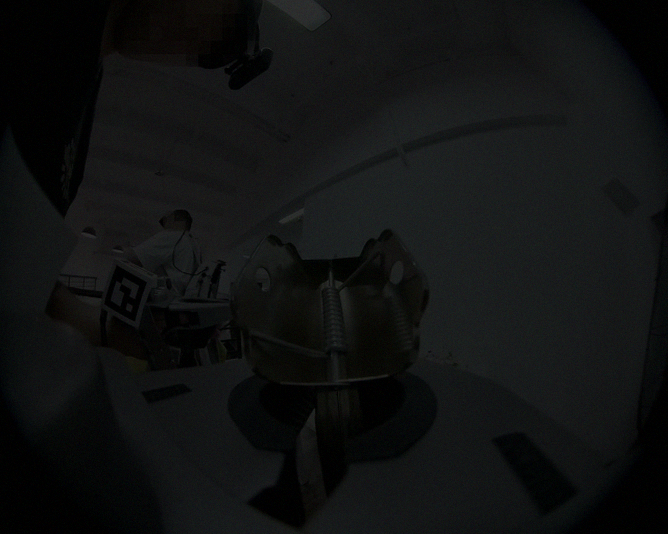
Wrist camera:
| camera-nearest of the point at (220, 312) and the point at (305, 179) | the point at (220, 312) |
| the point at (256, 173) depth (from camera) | 2.64 m |
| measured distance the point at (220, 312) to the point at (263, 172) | 2.99 m |
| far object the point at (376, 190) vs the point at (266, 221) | the point at (266, 221) |
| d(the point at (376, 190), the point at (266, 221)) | 1.67 m |
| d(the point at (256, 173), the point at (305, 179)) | 1.91 m |
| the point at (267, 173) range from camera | 2.24 m |
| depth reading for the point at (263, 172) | 2.39 m |
